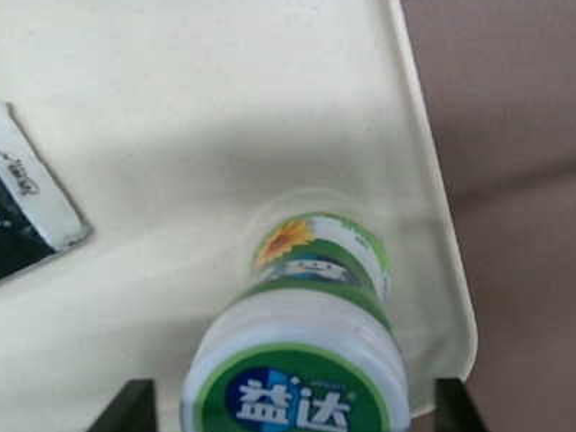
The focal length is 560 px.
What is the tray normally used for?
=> Holding or carrying items
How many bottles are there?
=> One bottle
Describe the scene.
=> A white and green bottle with Chinese writing on its lid stands near the corner of a cream-coloured tray, close to the gripper's dark fingertips. Part of a flat black and white item is visible at the left edge. The tray rests on a brown surface.
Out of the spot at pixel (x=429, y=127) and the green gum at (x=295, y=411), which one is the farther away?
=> The spot at pixel (x=429, y=127) is more distant.
